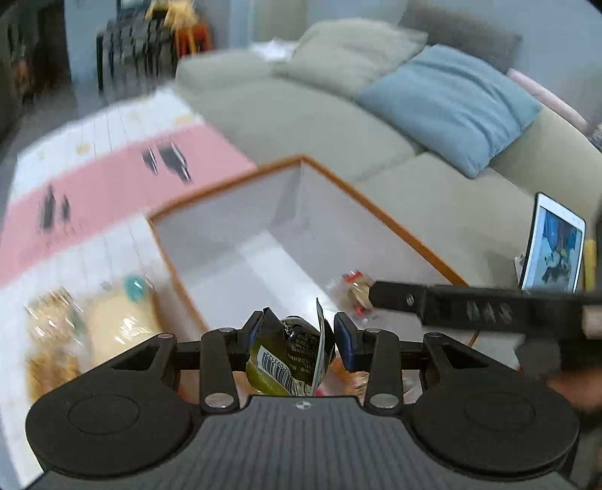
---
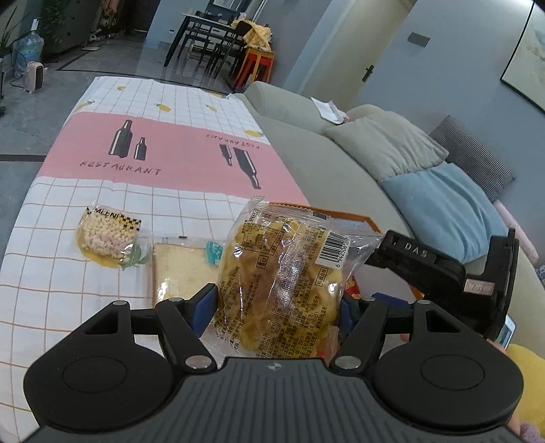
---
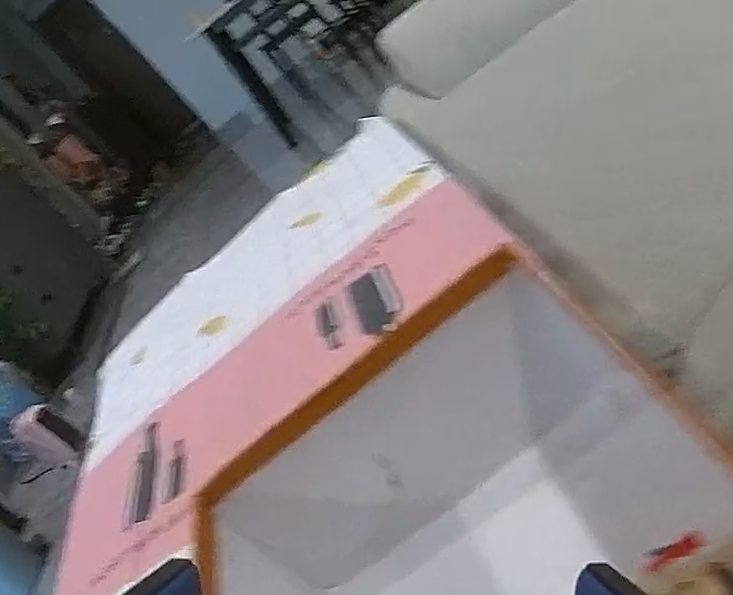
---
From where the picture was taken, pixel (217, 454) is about 661 mm away.
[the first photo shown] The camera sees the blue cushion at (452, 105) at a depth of 573 mm.
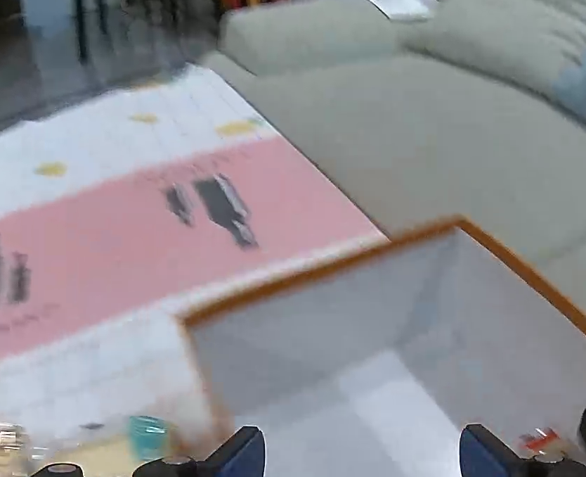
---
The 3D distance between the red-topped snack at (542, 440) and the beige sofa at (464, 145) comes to 481 mm.
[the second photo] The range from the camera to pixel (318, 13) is 1918 mm.
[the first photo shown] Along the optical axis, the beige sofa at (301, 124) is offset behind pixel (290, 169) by 306 mm.
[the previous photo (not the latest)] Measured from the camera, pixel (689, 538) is 256 mm away.
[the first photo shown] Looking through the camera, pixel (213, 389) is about 64 mm away.
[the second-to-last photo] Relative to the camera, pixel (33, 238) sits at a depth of 3652 mm.
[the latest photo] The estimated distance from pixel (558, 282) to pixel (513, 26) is 617 mm.
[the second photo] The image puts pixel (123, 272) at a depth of 280 mm.
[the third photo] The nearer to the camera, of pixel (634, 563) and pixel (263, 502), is pixel (634, 563).
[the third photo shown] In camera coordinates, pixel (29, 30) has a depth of 5234 mm.
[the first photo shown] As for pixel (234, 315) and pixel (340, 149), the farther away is pixel (340, 149).
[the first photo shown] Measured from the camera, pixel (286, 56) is 1011 mm away.
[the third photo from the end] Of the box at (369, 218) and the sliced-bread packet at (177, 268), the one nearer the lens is the sliced-bread packet.
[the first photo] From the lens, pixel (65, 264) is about 320 mm away.
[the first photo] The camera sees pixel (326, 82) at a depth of 814 mm.
